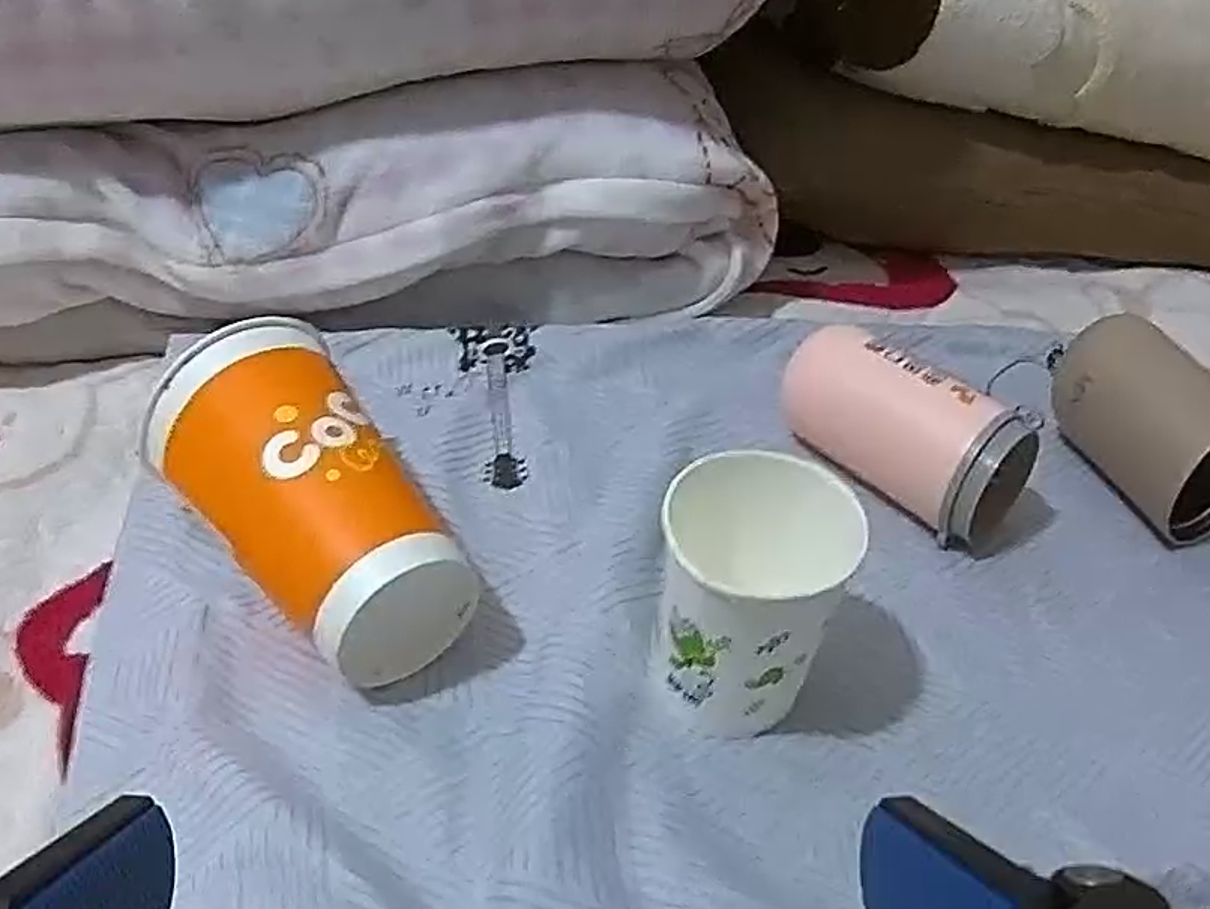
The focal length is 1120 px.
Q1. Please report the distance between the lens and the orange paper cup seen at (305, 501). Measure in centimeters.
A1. 37.6 cm.

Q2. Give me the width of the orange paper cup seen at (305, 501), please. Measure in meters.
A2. 0.068 m, roughly.

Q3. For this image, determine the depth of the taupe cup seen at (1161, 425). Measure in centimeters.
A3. Looks like 44.7 cm.

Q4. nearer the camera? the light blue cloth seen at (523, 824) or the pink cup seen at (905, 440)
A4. The light blue cloth, by the look of it.

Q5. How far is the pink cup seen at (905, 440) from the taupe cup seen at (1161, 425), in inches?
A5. 5.2 in

